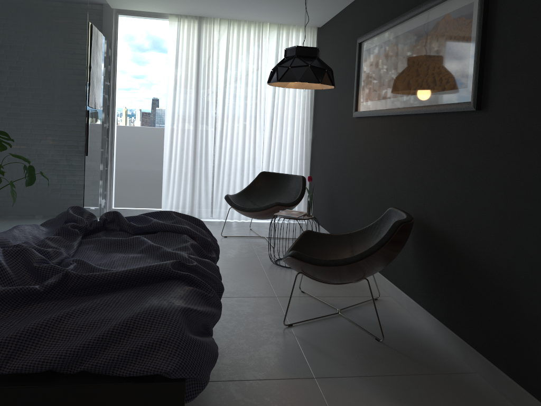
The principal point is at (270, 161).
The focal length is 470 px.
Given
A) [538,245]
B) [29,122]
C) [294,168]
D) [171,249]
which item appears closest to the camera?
[538,245]

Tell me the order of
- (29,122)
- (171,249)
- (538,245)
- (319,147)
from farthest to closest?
1. (319,147)
2. (29,122)
3. (171,249)
4. (538,245)

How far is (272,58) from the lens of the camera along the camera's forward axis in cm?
585

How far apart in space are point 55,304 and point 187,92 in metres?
4.19

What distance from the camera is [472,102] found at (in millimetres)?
2472

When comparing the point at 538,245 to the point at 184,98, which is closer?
the point at 538,245

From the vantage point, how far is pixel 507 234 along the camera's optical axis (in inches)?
86.7

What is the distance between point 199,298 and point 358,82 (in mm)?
2920

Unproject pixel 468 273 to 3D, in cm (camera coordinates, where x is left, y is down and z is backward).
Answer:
(-106, 60, -250)

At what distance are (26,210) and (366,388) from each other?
143 inches

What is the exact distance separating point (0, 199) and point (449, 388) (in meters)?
4.10

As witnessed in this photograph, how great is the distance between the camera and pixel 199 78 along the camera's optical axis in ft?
18.7

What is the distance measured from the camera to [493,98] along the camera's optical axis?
7.71 ft

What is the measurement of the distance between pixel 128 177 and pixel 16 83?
181cm

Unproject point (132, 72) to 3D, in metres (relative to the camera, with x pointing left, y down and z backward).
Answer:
(1.68, -1.09, -5.69)

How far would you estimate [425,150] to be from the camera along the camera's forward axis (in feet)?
9.92

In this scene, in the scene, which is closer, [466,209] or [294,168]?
[466,209]

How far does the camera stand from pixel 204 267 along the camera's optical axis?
7.45 feet

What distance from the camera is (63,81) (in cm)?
440

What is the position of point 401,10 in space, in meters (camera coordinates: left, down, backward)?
(-0.98, -1.13, -3.48)

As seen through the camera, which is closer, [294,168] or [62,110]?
[62,110]

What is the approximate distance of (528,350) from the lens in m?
2.04

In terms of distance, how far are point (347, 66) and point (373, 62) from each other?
743 mm
